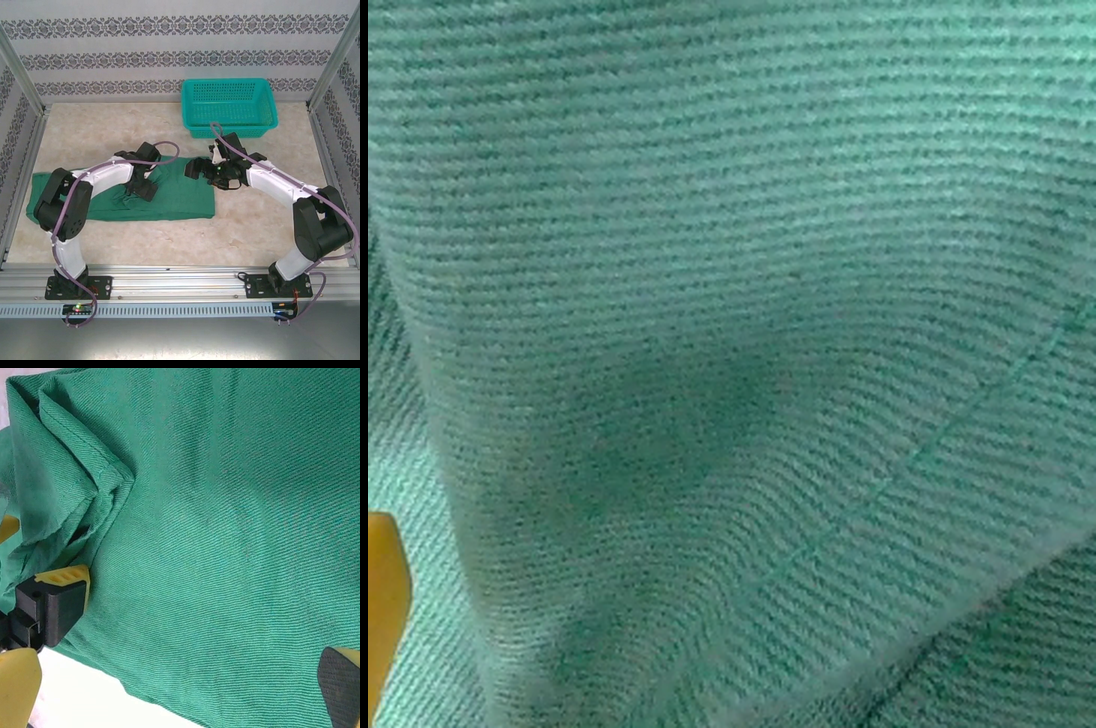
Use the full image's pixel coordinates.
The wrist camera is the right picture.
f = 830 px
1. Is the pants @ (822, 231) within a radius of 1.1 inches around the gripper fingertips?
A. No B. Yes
A.
